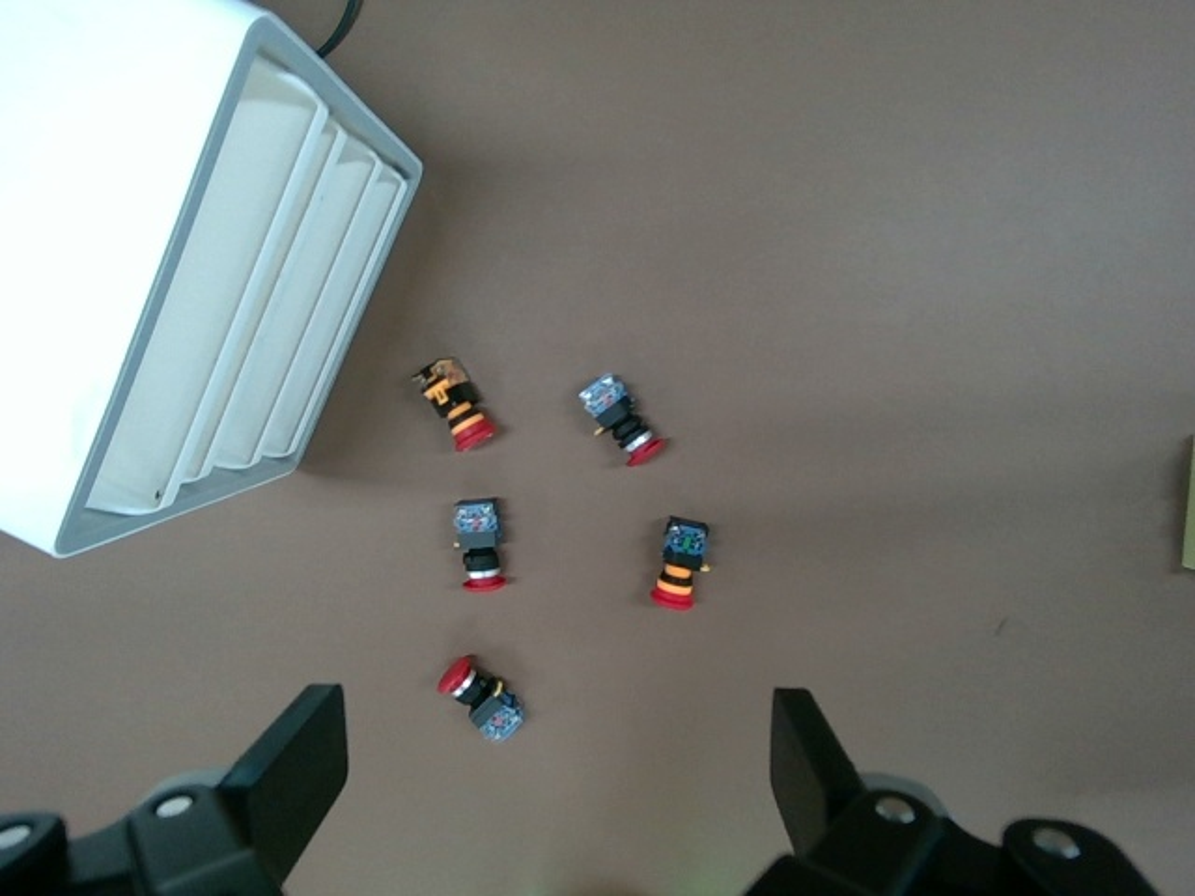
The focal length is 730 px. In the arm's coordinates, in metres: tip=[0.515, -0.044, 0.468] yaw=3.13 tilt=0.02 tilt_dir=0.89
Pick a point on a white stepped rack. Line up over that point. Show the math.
White stepped rack: at (206, 196)
Spot straight below the gripper: (599, 470)
Error right in the picture ~ -0.181 m
Error up in the picture ~ 0.170 m
Picture right, in the arm's axes = (cos(yaw), sin(yaw)) = (cos(3.13), sin(3.13)) = (-1.000, 0.012)
Picture up, in the arm's axes = (-sin(yaw), cos(yaw)) = (-0.012, -1.000)
Move = error right * picture right + error up * picture up = -0.181 * (-1.000, 0.012) + 0.170 * (-0.012, -1.000) = (0.179, -0.172) m
Goal = tip + move = (0.515, -0.044) + (0.179, -0.172) = (0.694, -0.216) m
Distance to move = sqrt(0.179**2 + (-0.172)**2) = 0.248 m
Already lined up (within 0.02 m)? 0.248 >= 0.02, so no
